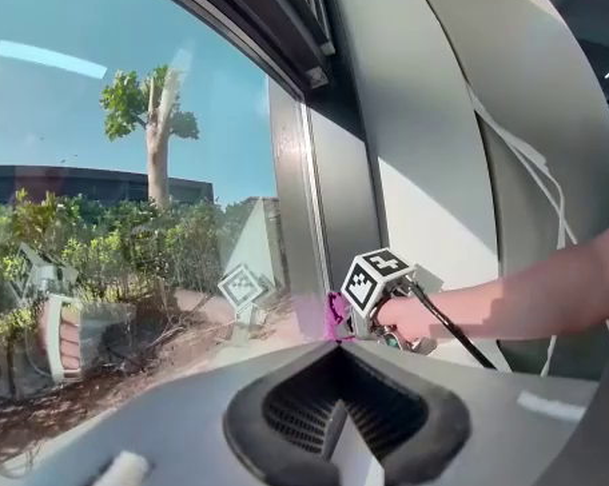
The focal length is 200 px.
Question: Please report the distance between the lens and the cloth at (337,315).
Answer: approximately 0.400 meters

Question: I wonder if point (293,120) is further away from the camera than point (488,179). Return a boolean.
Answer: true

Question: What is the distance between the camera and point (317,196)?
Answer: approximately 0.437 meters

